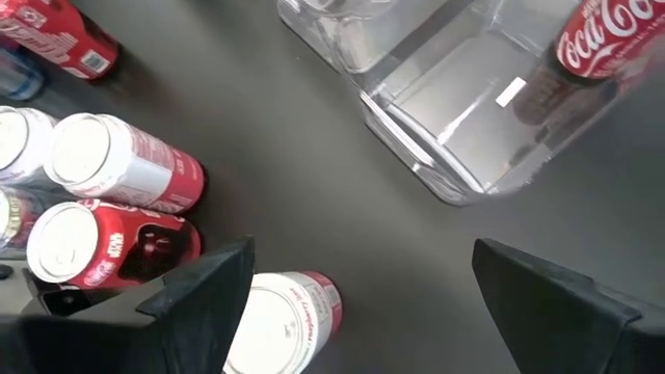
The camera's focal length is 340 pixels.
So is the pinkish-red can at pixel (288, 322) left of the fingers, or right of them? Left
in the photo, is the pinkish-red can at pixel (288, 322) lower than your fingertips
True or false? True
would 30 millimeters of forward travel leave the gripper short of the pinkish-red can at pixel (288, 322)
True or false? True
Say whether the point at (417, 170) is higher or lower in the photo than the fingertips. Higher
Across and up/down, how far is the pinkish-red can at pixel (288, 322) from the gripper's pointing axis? 37 millimeters to the left and 89 millimeters down
